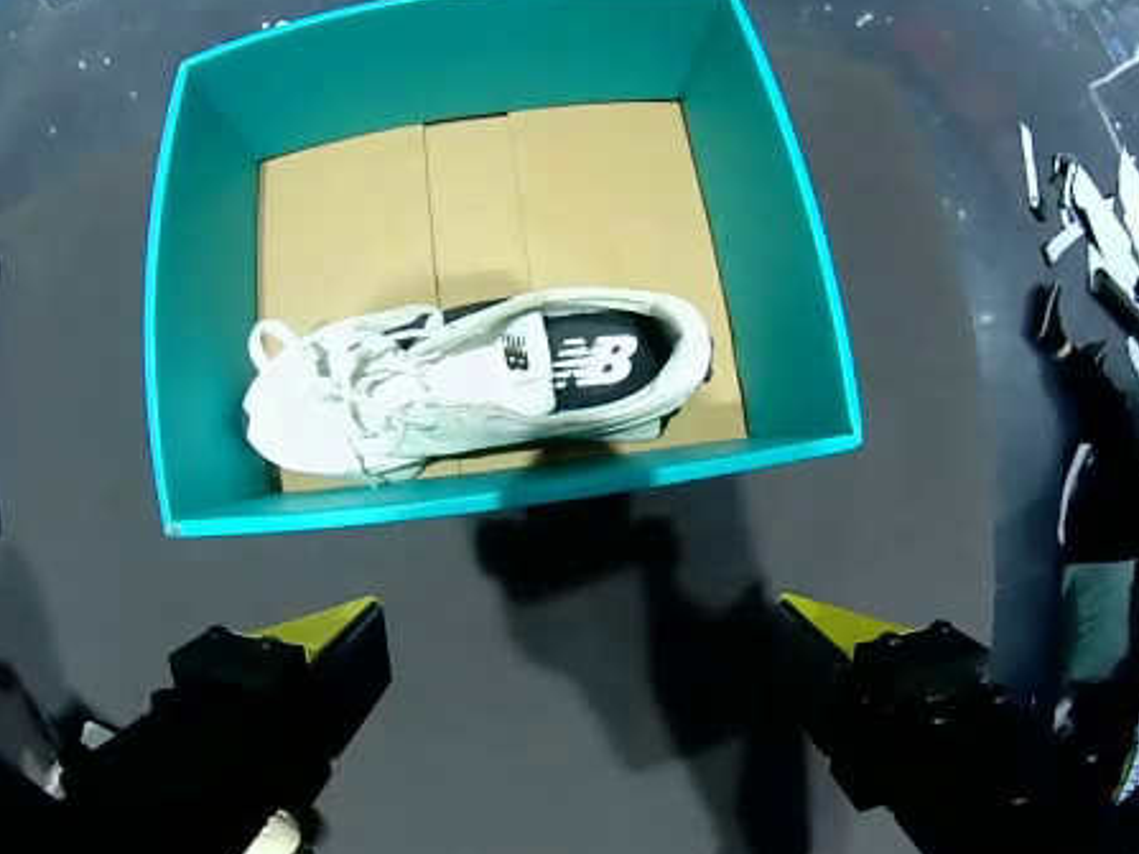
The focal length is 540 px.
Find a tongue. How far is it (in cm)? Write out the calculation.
Position in the image: (503, 373)
Edge pixels: (434, 364), (549, 364)
Apparent size = 549 - 434 = 115 px
True size ~ 6.1 cm
Depth = focal length * true size / apparent size = 540 * 6.1 / 115 = 28.6 cm
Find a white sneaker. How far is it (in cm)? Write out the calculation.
Position in the image: (383, 393)
Edge pixels: (470, 309), (485, 446)
Apparent size = sqrt((485 - 470)**2 + (446 - 309)**2) = 138 px
True size ~ 7.2 cm
Depth = focal length * true size / apparent size = 540 * 7.2 / 138 = 28.2 cm
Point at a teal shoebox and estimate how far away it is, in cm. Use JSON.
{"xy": [424, 57], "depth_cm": 29.8}
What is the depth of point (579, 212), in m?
0.38
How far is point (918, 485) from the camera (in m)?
0.41
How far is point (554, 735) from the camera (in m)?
0.36
